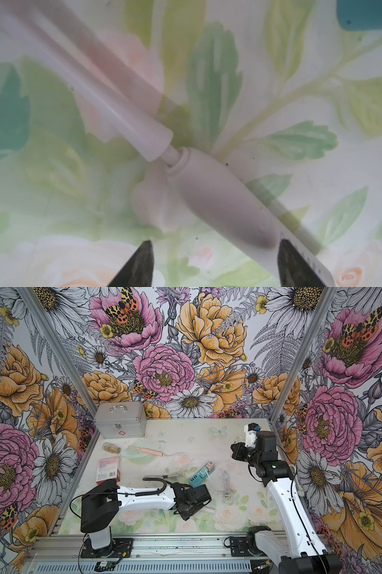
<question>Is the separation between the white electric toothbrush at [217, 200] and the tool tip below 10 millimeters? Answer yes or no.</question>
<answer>no</answer>
